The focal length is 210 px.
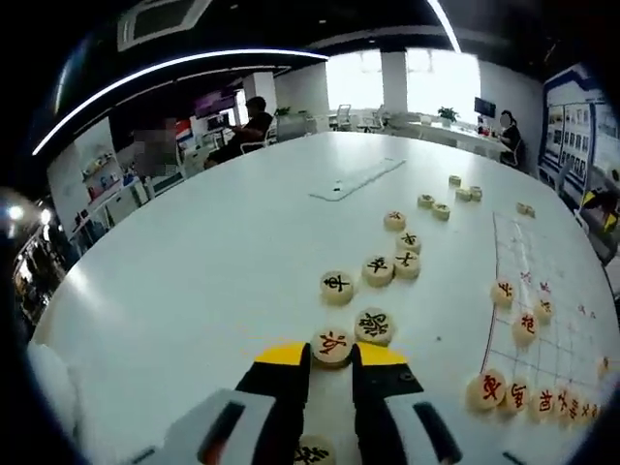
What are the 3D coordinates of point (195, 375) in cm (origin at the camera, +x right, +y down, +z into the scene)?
(-9.6, 9.2, 10.7)

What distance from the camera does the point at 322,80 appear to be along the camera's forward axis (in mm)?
4010

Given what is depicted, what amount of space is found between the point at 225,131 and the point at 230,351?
3.198 metres

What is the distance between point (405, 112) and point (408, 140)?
4110 mm

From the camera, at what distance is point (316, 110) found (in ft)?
15.305

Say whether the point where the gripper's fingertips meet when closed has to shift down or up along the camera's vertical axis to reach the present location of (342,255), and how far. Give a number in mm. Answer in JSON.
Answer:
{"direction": "up", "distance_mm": 46}

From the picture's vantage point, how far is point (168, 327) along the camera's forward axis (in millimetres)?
139

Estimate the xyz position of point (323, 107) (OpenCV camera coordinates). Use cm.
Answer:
(-5.1, -386.5, 450.0)

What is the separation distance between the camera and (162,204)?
1.357 feet

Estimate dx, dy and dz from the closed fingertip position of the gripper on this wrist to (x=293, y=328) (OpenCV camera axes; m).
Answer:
(-0.021, 0.006, 0.016)

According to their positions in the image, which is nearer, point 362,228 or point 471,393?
point 471,393

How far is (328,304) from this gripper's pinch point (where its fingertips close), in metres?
0.032

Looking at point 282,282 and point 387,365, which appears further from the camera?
point 282,282

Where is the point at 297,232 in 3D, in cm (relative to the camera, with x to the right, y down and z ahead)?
(-3.1, -2.2, 23.5)

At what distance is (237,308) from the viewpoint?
6.15 inches

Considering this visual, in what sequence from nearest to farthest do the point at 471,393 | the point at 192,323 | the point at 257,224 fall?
1. the point at 471,393
2. the point at 192,323
3. the point at 257,224

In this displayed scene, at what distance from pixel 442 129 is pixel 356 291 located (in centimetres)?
220.2

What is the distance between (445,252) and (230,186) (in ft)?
1.404

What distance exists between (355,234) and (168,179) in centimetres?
239.8

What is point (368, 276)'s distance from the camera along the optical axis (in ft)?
0.533

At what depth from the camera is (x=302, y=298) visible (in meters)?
0.161

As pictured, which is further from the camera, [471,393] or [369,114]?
[369,114]

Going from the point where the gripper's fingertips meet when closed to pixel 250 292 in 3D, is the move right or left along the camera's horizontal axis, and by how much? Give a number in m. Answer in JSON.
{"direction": "left", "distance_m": 0.063}

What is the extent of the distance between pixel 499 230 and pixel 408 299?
200mm

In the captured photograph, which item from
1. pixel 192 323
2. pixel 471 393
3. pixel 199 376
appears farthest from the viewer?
pixel 192 323

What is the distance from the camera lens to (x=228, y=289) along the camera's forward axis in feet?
0.571

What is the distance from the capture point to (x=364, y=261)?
18.9 cm
